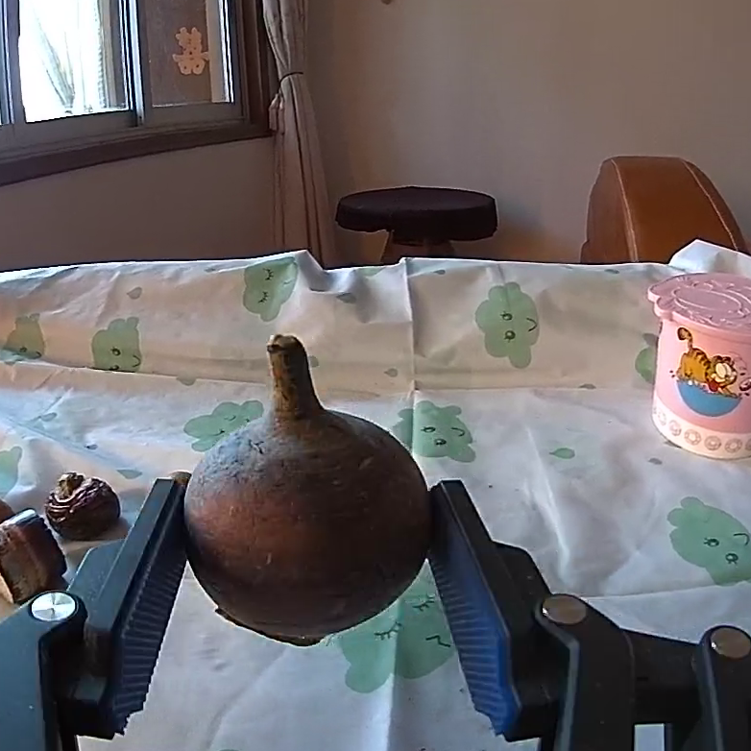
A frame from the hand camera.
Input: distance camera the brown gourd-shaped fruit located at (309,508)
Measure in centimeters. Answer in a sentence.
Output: The range from the camera to the brown gourd-shaped fruit located at (309,508) is 10 cm.
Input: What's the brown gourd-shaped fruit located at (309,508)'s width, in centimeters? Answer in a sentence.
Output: The physical width of the brown gourd-shaped fruit located at (309,508) comes out to 4 cm.
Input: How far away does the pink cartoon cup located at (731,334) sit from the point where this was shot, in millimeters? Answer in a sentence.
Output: The depth of the pink cartoon cup located at (731,334) is 244 mm.
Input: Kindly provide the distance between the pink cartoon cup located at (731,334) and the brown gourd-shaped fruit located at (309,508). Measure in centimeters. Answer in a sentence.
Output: The brown gourd-shaped fruit located at (309,508) lies at a distance from the pink cartoon cup located at (731,334) of about 27 cm.
